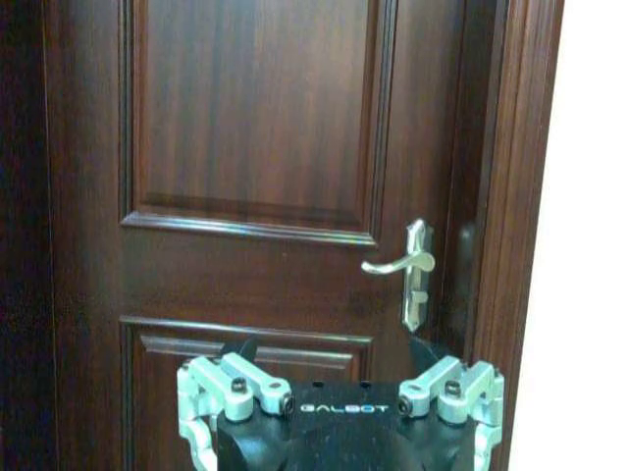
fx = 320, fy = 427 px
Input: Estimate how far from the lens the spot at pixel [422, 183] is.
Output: 52.7 centimeters.
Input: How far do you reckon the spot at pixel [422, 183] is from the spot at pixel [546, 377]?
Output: 28.3 centimeters.
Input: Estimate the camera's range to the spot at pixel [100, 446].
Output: 56.2 centimeters.
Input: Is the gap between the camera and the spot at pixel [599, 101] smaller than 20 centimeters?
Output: No.
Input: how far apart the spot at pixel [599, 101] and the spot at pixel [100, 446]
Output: 89.0 centimeters.
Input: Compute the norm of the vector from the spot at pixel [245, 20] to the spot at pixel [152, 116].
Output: 19.2 centimeters.
